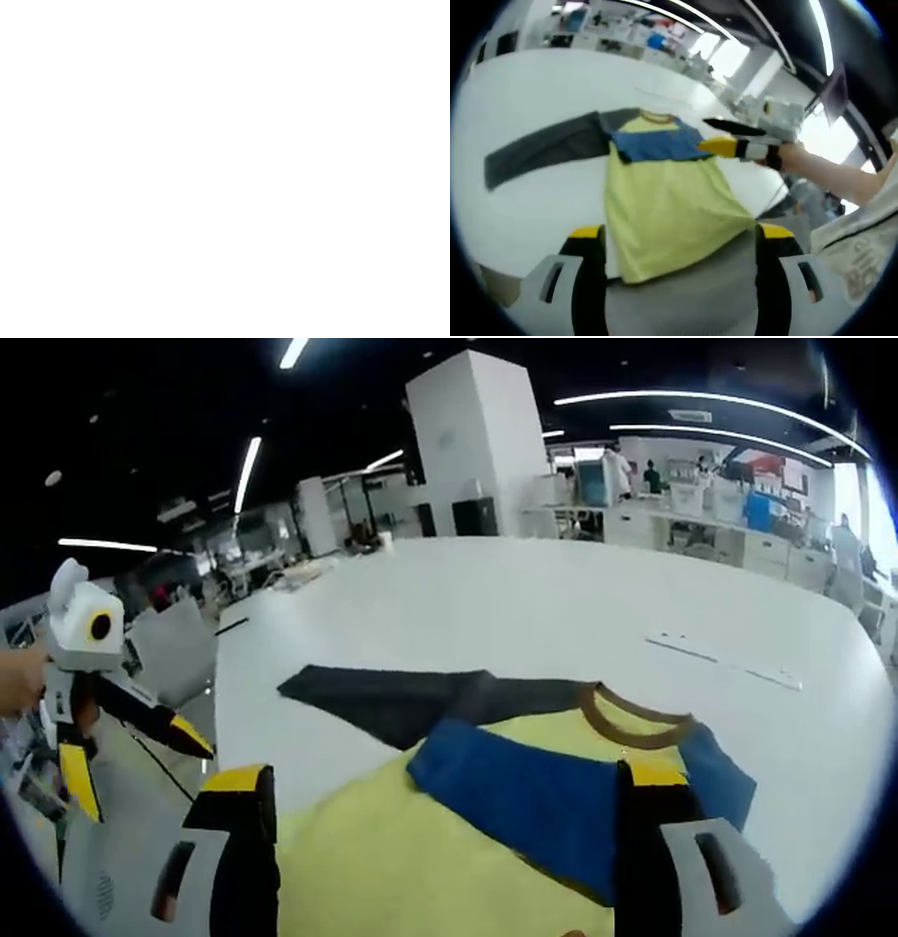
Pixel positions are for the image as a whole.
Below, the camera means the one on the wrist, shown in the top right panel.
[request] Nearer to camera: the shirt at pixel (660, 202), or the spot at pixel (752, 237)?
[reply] shirt at pixel (660, 202)
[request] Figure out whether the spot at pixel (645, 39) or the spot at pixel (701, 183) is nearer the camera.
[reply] spot at pixel (701, 183)
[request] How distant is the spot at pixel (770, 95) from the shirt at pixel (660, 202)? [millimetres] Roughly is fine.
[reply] 5099
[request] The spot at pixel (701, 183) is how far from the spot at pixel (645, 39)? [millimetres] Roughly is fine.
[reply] 2542
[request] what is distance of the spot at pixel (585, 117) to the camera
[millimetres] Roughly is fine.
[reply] 303
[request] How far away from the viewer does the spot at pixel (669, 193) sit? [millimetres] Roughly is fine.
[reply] 295
